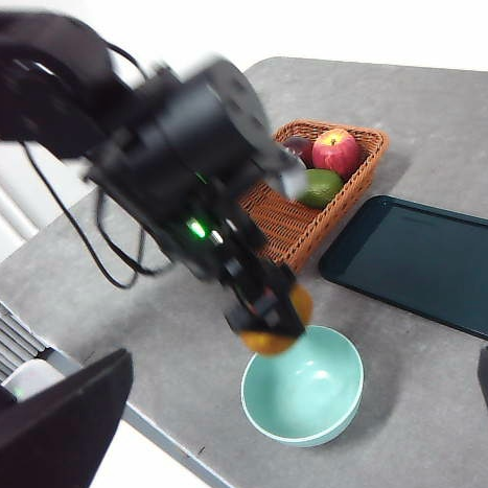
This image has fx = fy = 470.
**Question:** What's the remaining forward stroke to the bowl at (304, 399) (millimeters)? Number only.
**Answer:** 294

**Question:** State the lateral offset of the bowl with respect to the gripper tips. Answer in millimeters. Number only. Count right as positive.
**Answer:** -1

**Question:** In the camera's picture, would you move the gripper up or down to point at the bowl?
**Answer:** down

